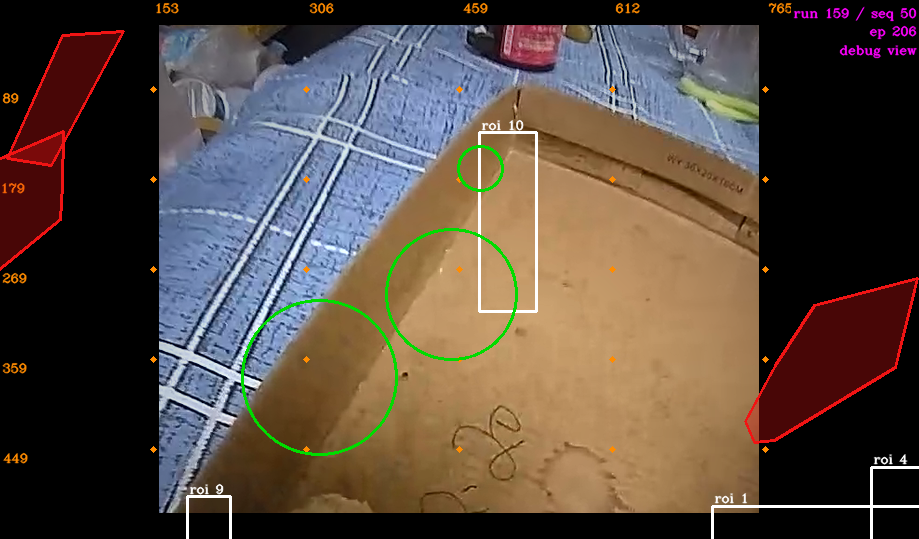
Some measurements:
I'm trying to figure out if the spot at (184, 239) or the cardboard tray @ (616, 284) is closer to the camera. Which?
The spot at (184, 239).

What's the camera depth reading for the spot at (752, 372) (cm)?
21.0 centimetres.

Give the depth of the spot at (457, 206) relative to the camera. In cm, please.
22.9 centimetres.

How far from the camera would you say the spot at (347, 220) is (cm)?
22.9 centimetres.

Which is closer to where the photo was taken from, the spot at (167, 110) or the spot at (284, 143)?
The spot at (284, 143).

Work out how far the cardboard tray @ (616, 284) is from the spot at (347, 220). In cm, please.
11.1 centimetres.

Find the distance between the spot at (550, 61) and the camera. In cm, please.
41.3 centimetres.

